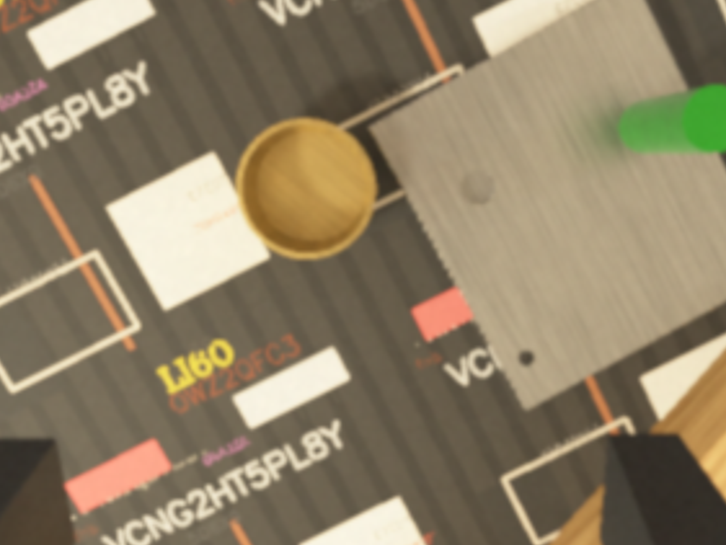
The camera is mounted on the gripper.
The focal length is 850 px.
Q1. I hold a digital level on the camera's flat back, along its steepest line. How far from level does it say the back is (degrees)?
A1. 8

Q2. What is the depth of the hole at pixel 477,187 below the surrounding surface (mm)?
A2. 5

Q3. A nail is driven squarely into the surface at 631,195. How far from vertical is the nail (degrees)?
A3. 0

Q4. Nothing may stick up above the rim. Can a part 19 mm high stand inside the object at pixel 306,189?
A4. Yes.

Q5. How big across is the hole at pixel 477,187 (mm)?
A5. 13

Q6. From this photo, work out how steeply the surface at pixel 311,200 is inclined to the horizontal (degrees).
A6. 0

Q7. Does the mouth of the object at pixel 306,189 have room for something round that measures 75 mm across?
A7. No.

